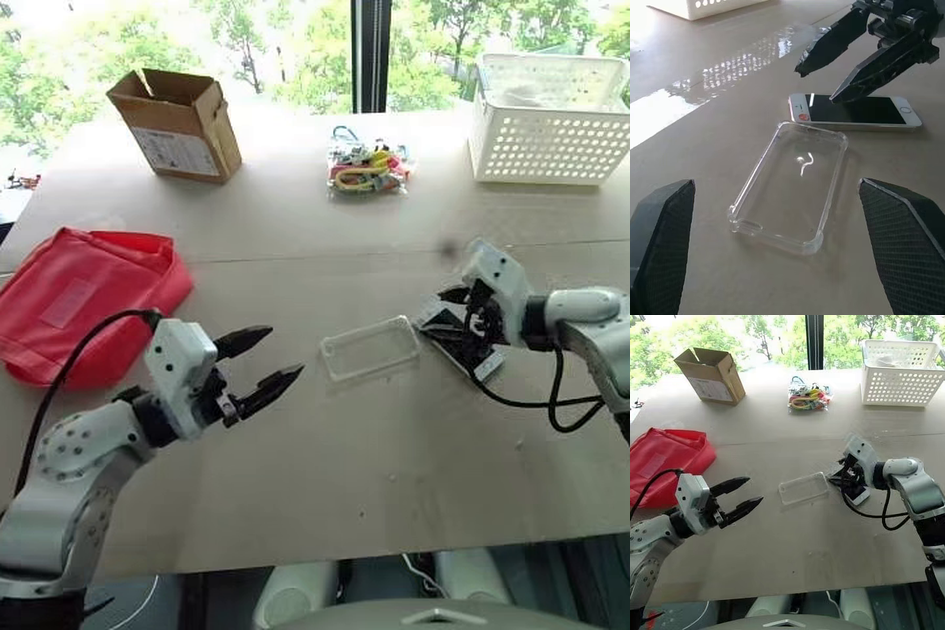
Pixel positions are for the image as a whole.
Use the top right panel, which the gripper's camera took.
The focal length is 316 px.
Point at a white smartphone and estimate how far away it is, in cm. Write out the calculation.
Location: (855, 111)
Edges: (790, 109), (916, 115)
Size in pixels = sqrt((916 - 790)^2 + (115 - 109)^2) = 126 px
Physical size ≈ 11.6 cm
Depth = focal length * physical size / size in pixels = 316 * 11.6 / 126 = 29.1 cm
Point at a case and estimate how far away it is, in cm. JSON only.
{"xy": [792, 186], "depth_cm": 22.5}
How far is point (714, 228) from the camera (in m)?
0.20
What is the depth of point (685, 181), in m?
0.10
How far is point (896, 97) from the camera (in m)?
0.31
